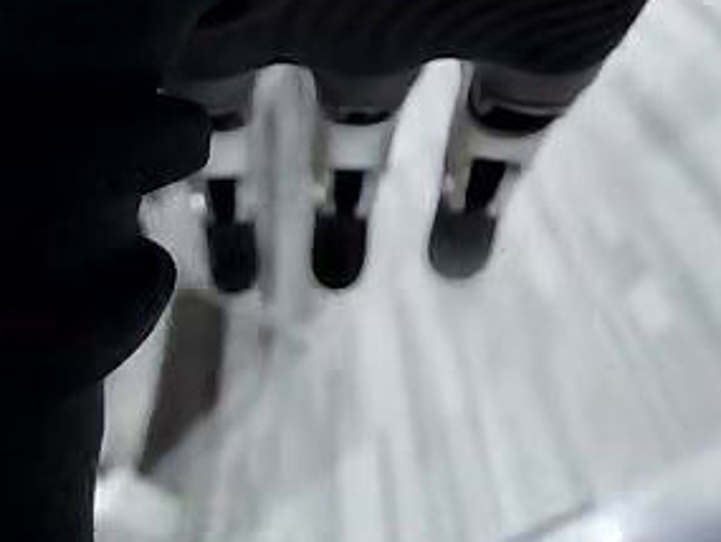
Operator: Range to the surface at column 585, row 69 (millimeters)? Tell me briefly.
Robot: About 110 mm from the camera.
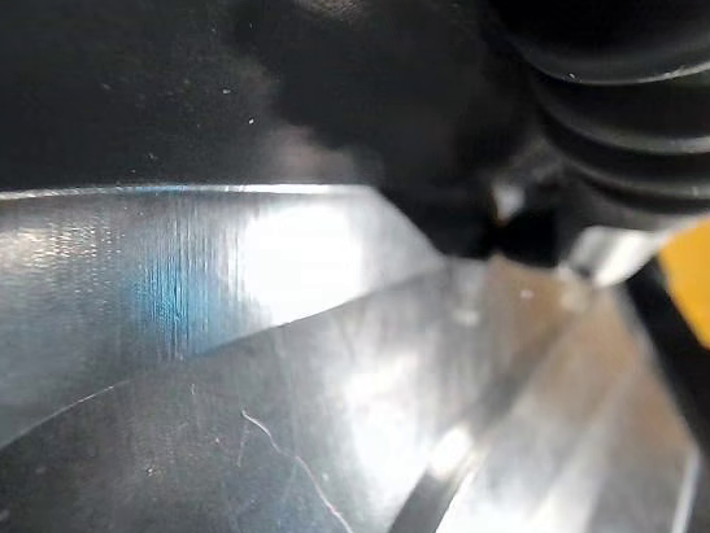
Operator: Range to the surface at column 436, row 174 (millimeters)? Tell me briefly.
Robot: About 104 mm from the camera.
